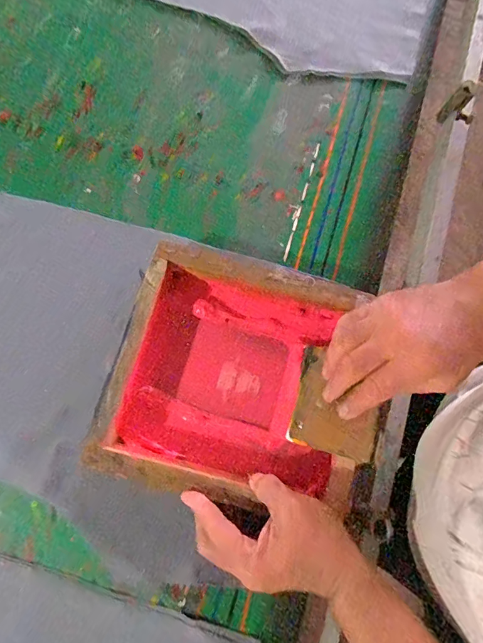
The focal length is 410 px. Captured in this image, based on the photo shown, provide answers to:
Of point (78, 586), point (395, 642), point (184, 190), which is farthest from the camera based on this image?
point (184, 190)

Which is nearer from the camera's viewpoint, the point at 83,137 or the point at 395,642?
the point at 395,642

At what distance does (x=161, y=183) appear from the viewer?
515 mm

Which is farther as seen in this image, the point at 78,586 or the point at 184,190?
the point at 184,190

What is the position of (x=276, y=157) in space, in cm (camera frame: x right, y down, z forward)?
(4.5, -21.0, 52.9)

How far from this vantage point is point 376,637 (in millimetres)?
326

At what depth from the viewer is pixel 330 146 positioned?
0.530 meters

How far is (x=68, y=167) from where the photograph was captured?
52.2cm

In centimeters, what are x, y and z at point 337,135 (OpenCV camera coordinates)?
(12.4, -24.2, 53.6)

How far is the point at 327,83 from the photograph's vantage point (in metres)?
0.548

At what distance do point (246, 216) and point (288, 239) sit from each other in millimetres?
60

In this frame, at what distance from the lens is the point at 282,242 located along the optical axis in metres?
0.504

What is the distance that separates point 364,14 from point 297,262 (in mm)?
370

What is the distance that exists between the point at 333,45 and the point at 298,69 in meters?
0.059

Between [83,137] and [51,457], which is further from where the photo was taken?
[83,137]

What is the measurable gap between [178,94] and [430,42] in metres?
0.349

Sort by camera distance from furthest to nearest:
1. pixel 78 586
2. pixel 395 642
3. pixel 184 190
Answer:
pixel 184 190 → pixel 78 586 → pixel 395 642

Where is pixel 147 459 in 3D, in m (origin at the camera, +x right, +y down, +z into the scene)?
(-0.093, 0.135, 0.405)

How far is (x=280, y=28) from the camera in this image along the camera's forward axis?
1.822ft

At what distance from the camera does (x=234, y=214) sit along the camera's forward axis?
0.514m

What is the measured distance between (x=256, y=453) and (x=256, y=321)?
14.6 centimetres

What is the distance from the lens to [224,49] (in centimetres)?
54.4

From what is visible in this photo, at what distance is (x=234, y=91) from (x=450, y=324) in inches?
15.98
